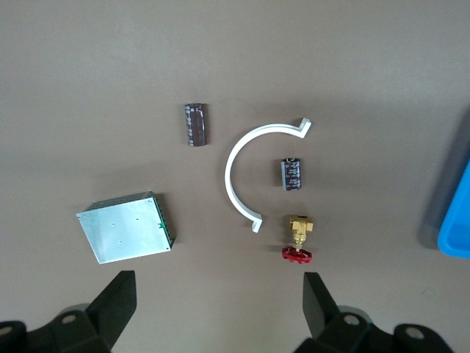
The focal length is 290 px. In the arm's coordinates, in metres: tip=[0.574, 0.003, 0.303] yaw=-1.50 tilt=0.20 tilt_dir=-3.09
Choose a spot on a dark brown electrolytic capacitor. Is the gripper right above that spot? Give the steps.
Dark brown electrolytic capacitor: pixel (196, 110)
Where the gripper would land: (231, 166)
Gap right in the image ~ -0.048 m
Gap up in the image ~ 0.085 m
Image right, in the arm's axes = (cos(yaw), sin(yaw)) = (cos(-1.50), sin(-1.50)) = (0.071, -0.997)
Image up, in the arm's axes = (-sin(yaw), cos(yaw)) = (0.997, 0.071)
Move = gap right * image right + gap up * image up = -0.048 * (0.071, -0.997) + 0.085 * (0.997, 0.071) = (0.081, 0.054) m
Target = tip + move = (0.574, 0.003) + (0.081, 0.054) = (0.655, 0.057) m
Distance to move = sqrt(0.081**2 + 0.054**2) = 0.097 m
Lined up (within 0.02 m)? 0.097 >= 0.02, so no
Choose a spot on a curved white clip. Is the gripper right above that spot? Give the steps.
Curved white clip: pixel (299, 132)
Where the gripper would land: (231, 166)
Gap right in the image ~ 0.102 m
Gap up in the image ~ 0.051 m
Image right, in the arm's axes = (cos(yaw), sin(yaw)) = (cos(-1.50), sin(-1.50)) = (0.071, -0.997)
Image up, in the arm's axes = (-sin(yaw), cos(yaw)) = (0.997, 0.071)
Move = gap right * image right + gap up * image up = 0.102 * (0.071, -0.997) + 0.051 * (0.997, 0.071) = (0.058, -0.098) m
Target = tip + move = (0.574, 0.003) + (0.058, -0.098) = (0.632, -0.095) m
Distance to move = sqrt(0.058**2 + (-0.098)**2) = 0.114 m
Lined up (within 0.02 m)? 0.114 >= 0.02, so no
